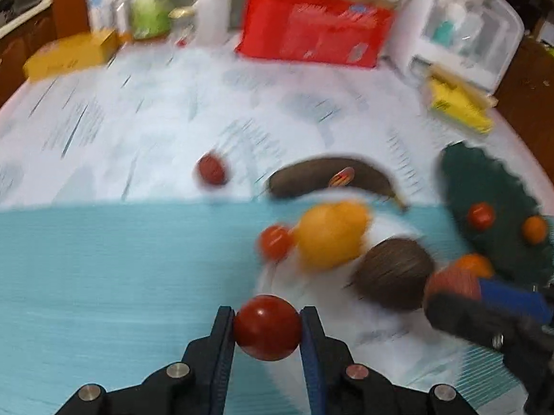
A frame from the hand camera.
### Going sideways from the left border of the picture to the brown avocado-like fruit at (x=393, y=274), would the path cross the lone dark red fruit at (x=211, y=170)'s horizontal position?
Yes

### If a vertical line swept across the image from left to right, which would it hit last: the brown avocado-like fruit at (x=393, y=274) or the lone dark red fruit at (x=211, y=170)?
The brown avocado-like fruit

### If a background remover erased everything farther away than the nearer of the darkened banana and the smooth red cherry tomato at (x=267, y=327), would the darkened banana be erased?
Yes

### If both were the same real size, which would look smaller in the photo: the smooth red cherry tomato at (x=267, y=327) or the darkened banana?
The darkened banana

